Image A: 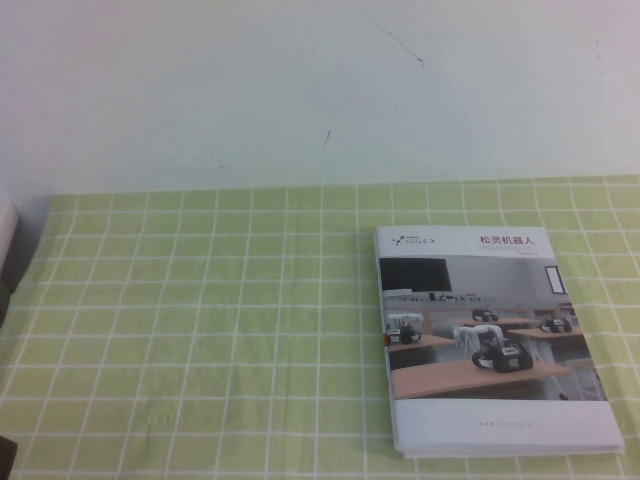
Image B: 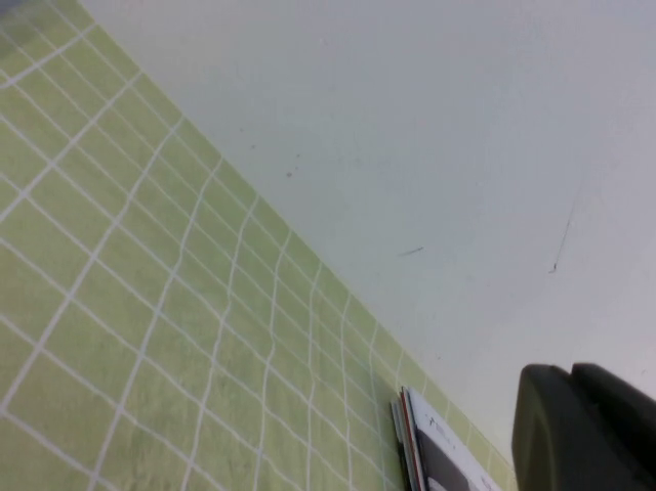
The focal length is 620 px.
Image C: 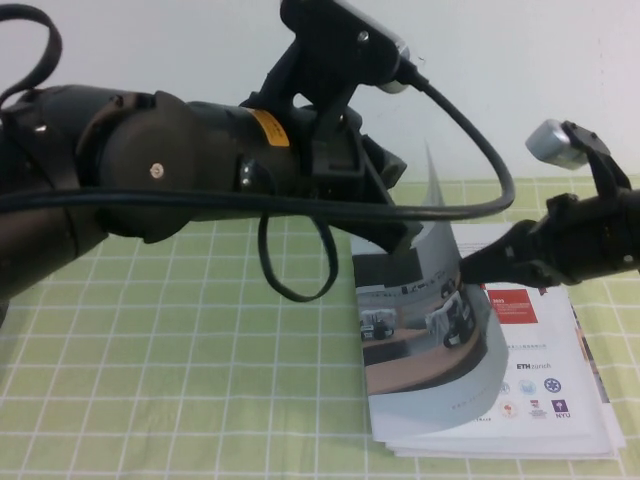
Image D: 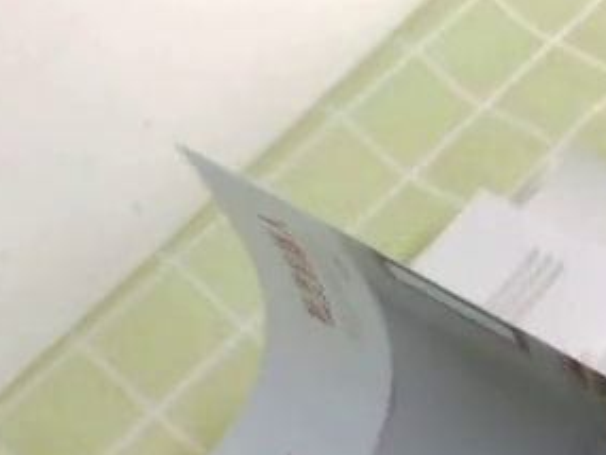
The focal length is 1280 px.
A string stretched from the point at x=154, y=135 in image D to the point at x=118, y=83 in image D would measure 4 cm.
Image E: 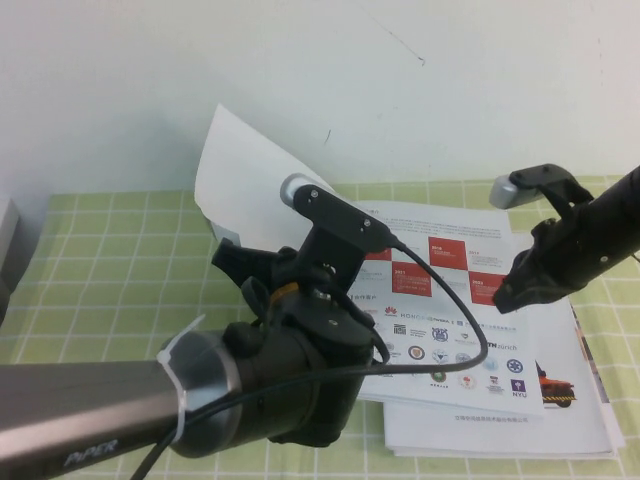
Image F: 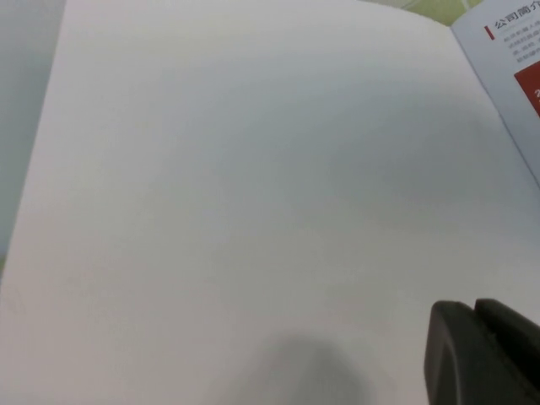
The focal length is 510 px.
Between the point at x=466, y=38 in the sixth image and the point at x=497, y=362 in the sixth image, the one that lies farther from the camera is the point at x=466, y=38 in the sixth image.
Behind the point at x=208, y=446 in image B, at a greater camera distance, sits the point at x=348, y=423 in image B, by 16 cm.
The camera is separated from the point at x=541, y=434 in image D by 44 cm.
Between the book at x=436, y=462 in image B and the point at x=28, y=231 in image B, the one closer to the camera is the point at x=28, y=231 in image B.
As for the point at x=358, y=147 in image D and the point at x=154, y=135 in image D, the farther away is the point at x=358, y=147 in image D.
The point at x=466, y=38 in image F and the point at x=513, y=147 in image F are 9 cm apart.
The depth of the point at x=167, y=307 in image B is 38 cm.
